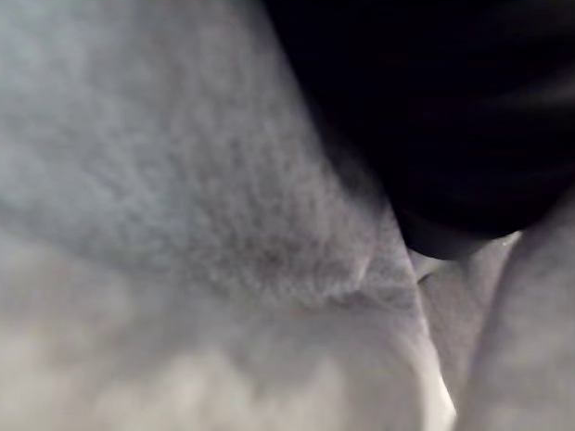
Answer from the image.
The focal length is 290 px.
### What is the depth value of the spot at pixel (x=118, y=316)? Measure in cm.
6.4

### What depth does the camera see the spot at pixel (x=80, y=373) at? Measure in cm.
5.5

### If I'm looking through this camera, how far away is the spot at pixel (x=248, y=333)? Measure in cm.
7.7

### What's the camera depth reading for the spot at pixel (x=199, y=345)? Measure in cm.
6.9

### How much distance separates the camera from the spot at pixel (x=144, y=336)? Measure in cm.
6.4

